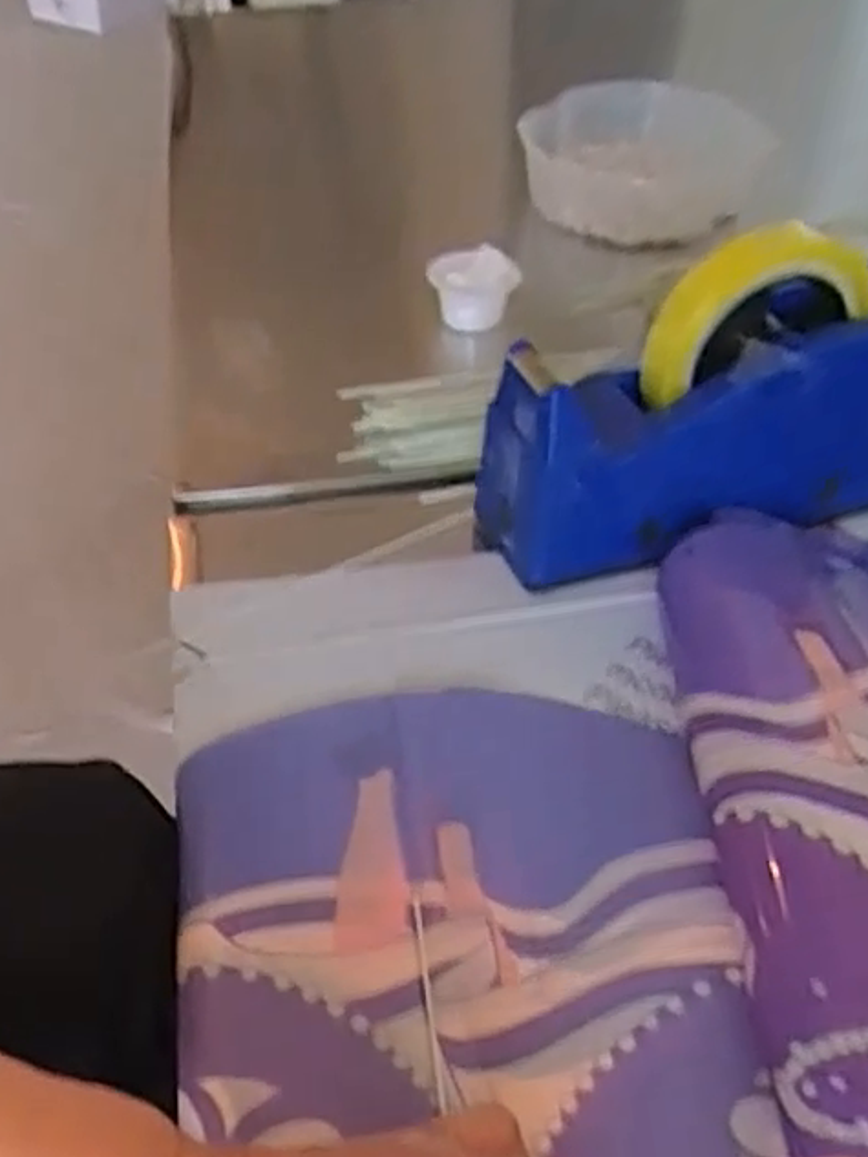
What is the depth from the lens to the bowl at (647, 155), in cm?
77.2
